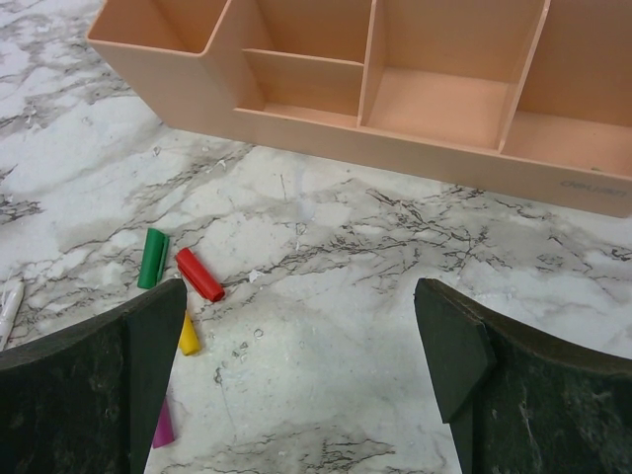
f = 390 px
Q: distance from camera to pixel (73, 70) (millimetres)?
A: 348
Q: Say the depth of pixel (143, 145). [millimetres]
A: 305
Q: From where the camera stands, is pixel (34, 229) or pixel (351, 151) closer?
A: pixel (351, 151)
Q: How far does pixel (412, 198) lie from the point of view of this shot (millimetres)?
A: 251
Q: Determine the distance from pixel (398, 319) to pixel (351, 151). [millimetres]
A: 109
